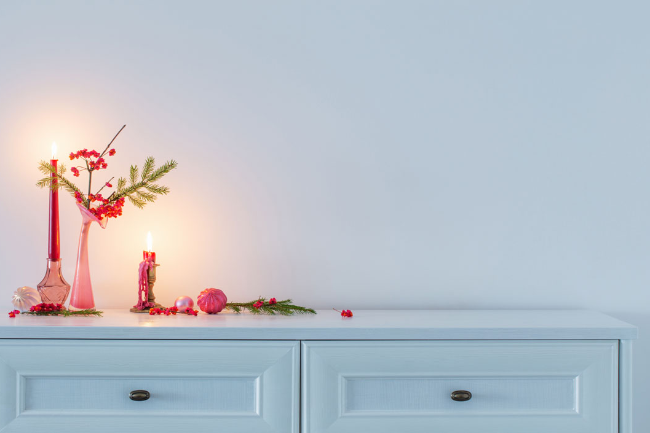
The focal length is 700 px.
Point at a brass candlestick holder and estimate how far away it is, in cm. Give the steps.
Pixel: (149, 291)
Edges: (146, 312), (155, 263)
Span in the image = √((155 - 146)² + (312 - 263)²) = 50 px
Actual span ≈ 11.1 cm
Depth = focal length × actual span / span in the image = 700 × 11.1 / 50 = 155.4 cm
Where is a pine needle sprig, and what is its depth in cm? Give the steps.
Pixel: (269, 308)
Edges: (225, 304), (316, 311)
Span in the image = √((316 - 225)² + (311 - 304)²) = 91 px
Actual span ≈ 19.9 cm
Depth = focal length × actual span / span in the image = 700 × 19.9 / 91 = 153.1 cm
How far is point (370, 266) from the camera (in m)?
1.679
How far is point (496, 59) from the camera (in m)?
1.682
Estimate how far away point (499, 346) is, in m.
1.403
